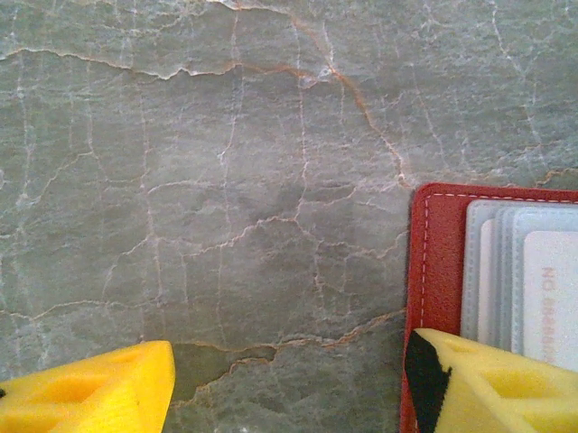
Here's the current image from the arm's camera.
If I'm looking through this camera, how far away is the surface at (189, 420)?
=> 3.9 inches.
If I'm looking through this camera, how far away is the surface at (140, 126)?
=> 4.0 inches.
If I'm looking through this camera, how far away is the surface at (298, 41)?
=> 4.0 inches.
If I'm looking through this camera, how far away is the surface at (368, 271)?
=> 3.9 inches.
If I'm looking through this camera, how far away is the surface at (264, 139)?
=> 4.0 inches.
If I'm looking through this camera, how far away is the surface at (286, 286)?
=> 3.9 inches.
